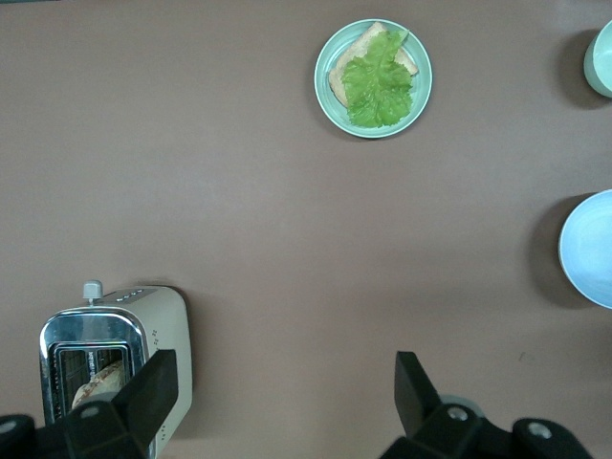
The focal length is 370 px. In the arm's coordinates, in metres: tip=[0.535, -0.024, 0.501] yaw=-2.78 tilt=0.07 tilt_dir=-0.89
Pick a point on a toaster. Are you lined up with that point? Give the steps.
Toaster: at (115, 353)
Spot straight below the gripper: (310, 262)
Gap right in the picture ≈ -0.273 m
Gap up in the picture ≈ -0.107 m
Picture right, in the arm's axes = (cos(yaw), sin(yaw)) = (cos(-2.78), sin(-2.78)) = (-0.935, -0.354)
Picture up, in the arm's axes = (-sin(yaw), cos(yaw)) = (0.354, -0.935)
Move = gap right × picture right + gap up × picture up = -0.273 × (-0.935, -0.354) + (-0.107) × (0.354, -0.935) = (0.217, 0.197) m
Target = tip + move = (0.535, -0.024) + (0.217, 0.197) = (0.752, 0.173) m
Length of the move = √(0.217² + 0.197²) = 0.293 m
Lined up (within 0.02 m)? 0.293 ≥ 0.02, so no
